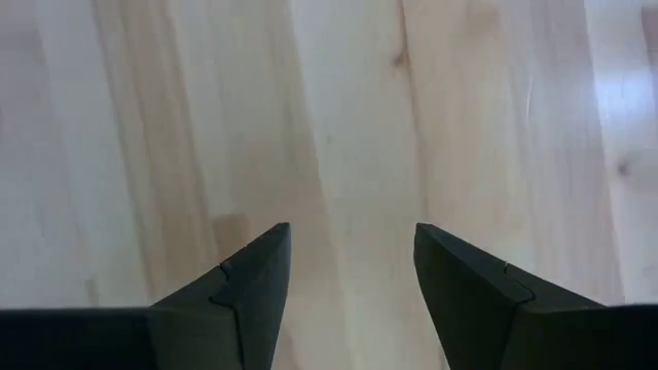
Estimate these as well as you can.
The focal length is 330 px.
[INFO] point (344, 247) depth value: 13.4cm
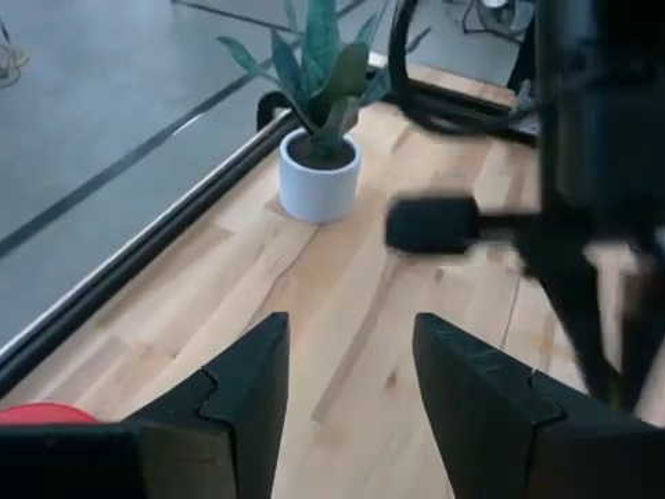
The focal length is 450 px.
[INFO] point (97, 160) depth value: 204.8cm
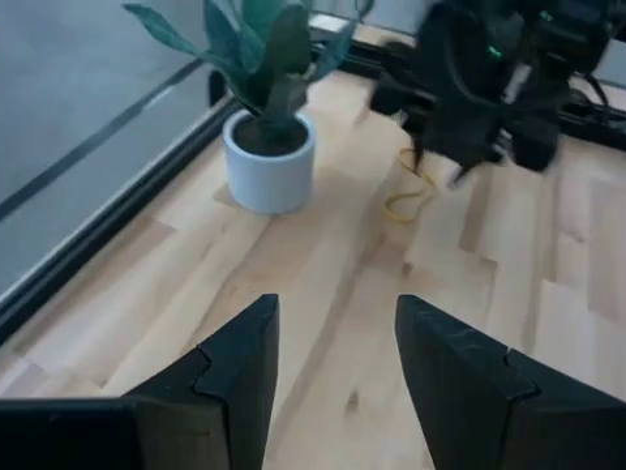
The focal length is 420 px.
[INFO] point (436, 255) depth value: 43.5cm
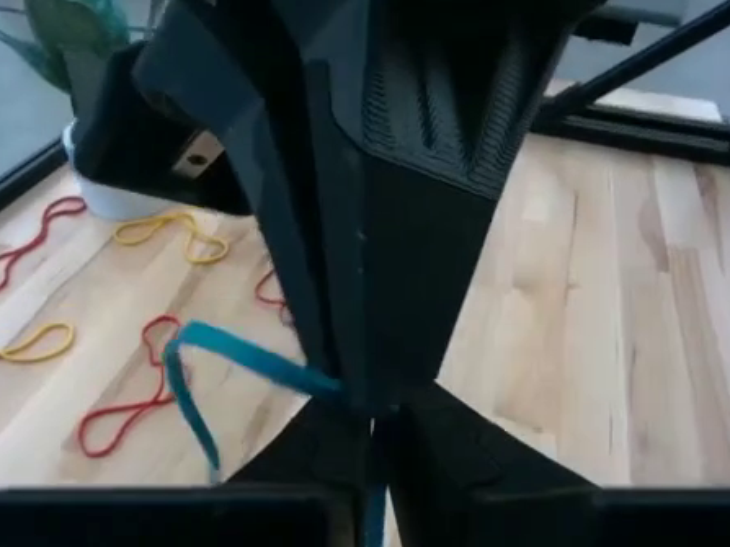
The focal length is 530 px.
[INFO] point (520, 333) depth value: 42.6cm
